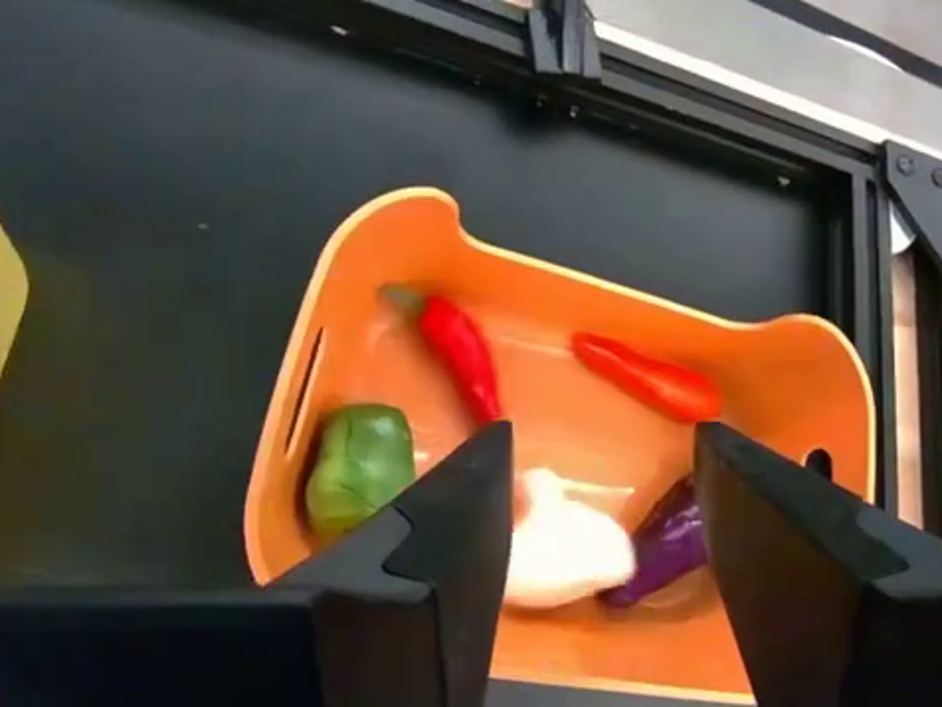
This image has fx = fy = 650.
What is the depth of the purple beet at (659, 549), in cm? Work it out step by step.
Actual size: about 2.0 cm
Opposite edges: (635, 531), (689, 571)
Apparent size = sqrt((689 - 635)^2 + (571 - 531)^2) = 67 px
Distance = focal length * actual size / apparent size = 650 * 2.0 / 67 = 19.4 cm
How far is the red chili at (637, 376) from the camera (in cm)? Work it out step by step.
Actual size: about 5.3 cm
Opposite edges: (575, 353), (719, 407)
Apparent size = sqrt((719 - 575)^2 + (407 - 353)^2) = 154 px
Distance = focal length * actual size / apparent size = 650 * 5.3 / 154 = 22.4 cm
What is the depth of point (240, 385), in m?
0.186
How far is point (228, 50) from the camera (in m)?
0.206
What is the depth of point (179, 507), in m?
0.174
